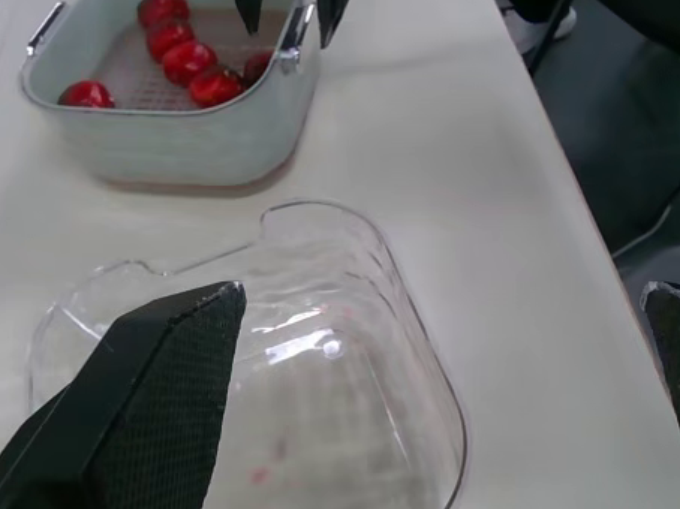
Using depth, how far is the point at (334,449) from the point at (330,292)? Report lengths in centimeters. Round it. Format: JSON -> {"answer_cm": 8}
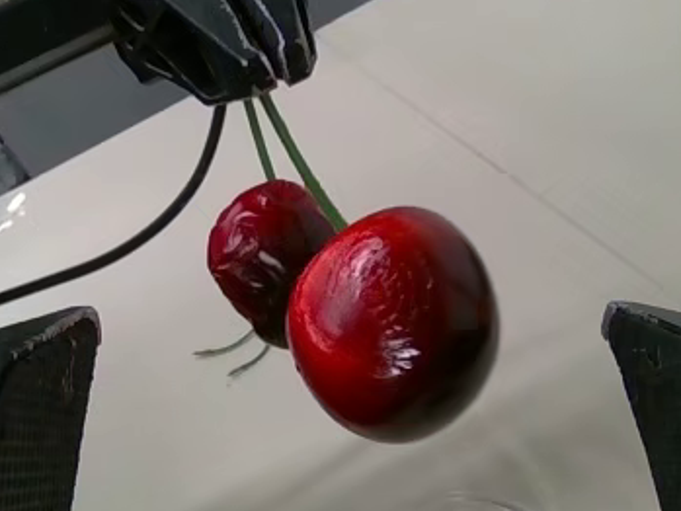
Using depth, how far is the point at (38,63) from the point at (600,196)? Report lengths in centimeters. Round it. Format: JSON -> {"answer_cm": 39}
